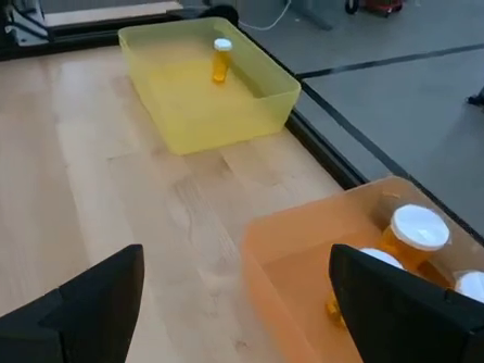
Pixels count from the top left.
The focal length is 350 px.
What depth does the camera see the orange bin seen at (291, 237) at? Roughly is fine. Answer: 33 cm
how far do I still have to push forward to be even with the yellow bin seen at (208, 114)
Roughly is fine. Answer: 33 cm
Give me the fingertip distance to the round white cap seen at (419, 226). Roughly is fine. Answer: 26 cm
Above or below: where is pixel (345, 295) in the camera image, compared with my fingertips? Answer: Below
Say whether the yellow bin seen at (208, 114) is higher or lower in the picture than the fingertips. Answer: Higher
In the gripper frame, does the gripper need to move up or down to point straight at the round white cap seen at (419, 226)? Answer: Down
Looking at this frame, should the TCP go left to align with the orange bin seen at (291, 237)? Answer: No
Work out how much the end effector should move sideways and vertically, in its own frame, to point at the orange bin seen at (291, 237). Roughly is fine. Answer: Right 7 cm; down 10 cm
